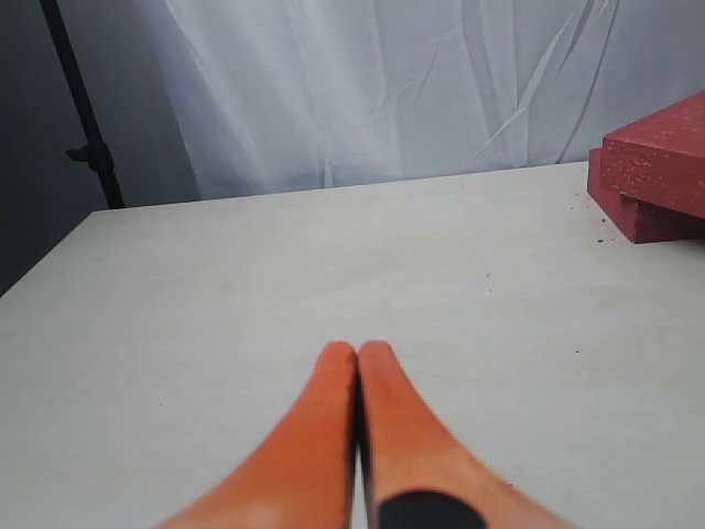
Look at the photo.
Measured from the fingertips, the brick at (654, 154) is 43.6 centimetres away.
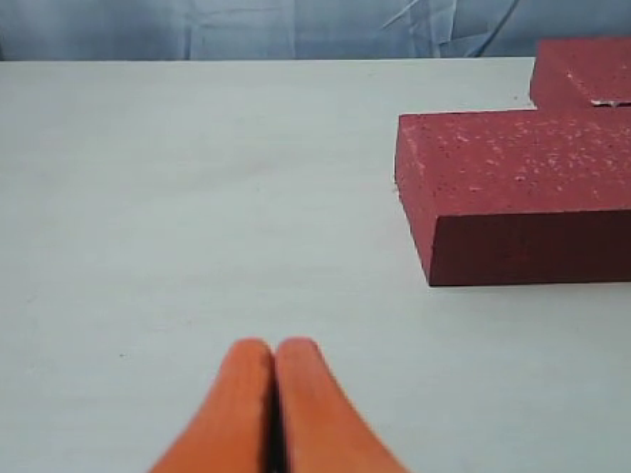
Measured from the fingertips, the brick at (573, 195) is 31.3 centimetres away.
